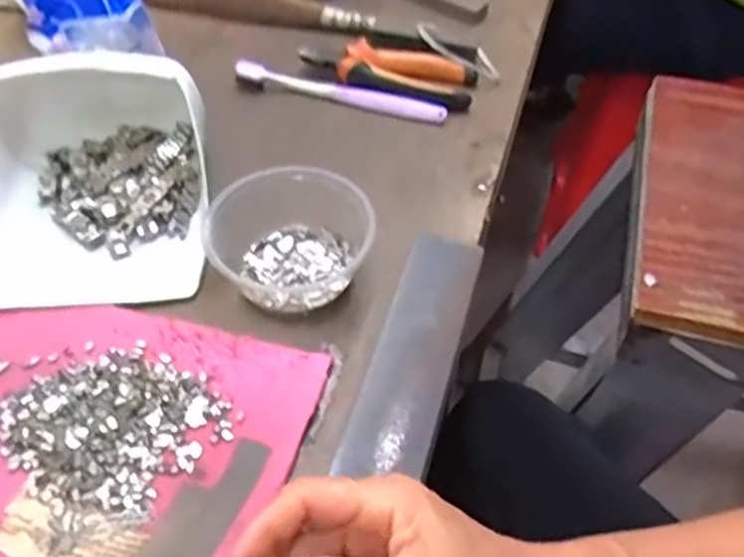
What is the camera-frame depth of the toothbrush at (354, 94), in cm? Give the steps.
Edges: (234, 68), (446, 117)
True span parallel to the image plane ≈ 18.5 cm
Apparent span = √((446 − 234)² + (117 − 68)²) = 218 px
Focal length ≈ 730 px
Distance from the camera = focal length × true span ÷ apparent span = 730 × 18.5 ÷ 218 = 61.9 cm
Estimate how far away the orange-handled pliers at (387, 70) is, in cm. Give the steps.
Edges: (297, 51), (471, 96)
True span parallel to the image plane ≈ 15.6 cm
Apparent span = √((471 − 297)² + (96 − 51)²) = 180 px
Distance from the camera = focal length × true span ÷ apparent span = 730 × 15.6 ÷ 180 = 63.3 cm
